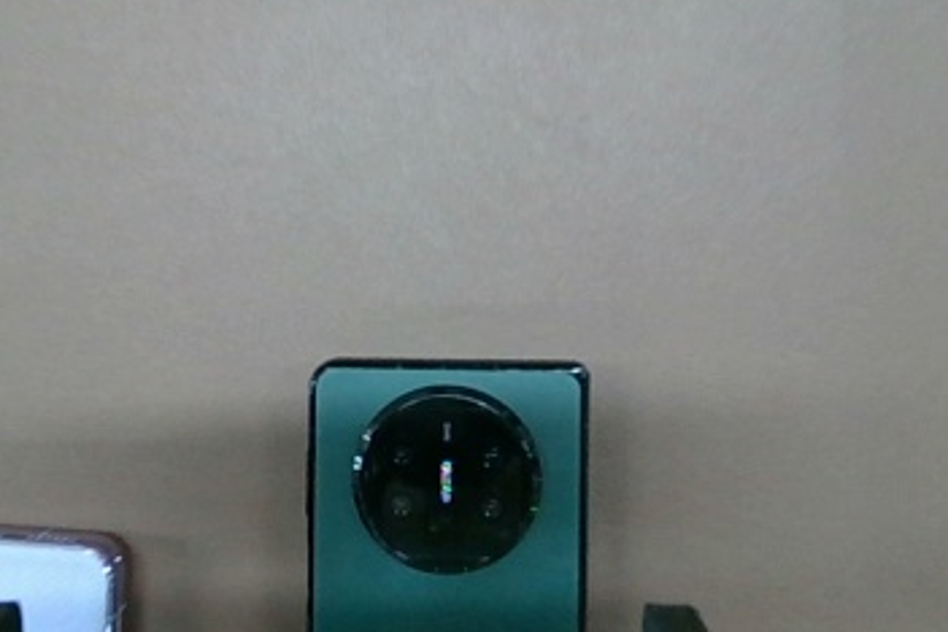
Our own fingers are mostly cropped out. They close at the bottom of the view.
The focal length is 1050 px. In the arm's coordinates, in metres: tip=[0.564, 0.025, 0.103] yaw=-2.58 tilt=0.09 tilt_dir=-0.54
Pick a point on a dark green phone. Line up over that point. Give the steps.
Dark green phone: pixel (441, 463)
Where the gripper would land: (372, 489)
Gap right in the picture ≈ 0.017 m
Gap up in the picture ≈ 0.006 m
Picture right, in the arm's axes = (cos(yaw), sin(yaw)) = (cos(-2.58), sin(-2.58)) = (-0.846, -0.533)
Picture up, in the arm's axes = (-sin(yaw), cos(yaw)) = (0.533, -0.846)
Move = gap right × picture right + gap up × picture up = 0.017 × (-0.846, -0.533) + 0.006 × (0.533, -0.846) = (-0.011, -0.014) m
Goal = tip + move = (0.564, 0.025) + (-0.011, -0.014) = (0.553, 0.011) m
Length of the move = √((-0.011)² + (-0.014)²) = 0.018 m
Lined up before the move (within 0.02 m)? 0.018 < 0.02, so yes
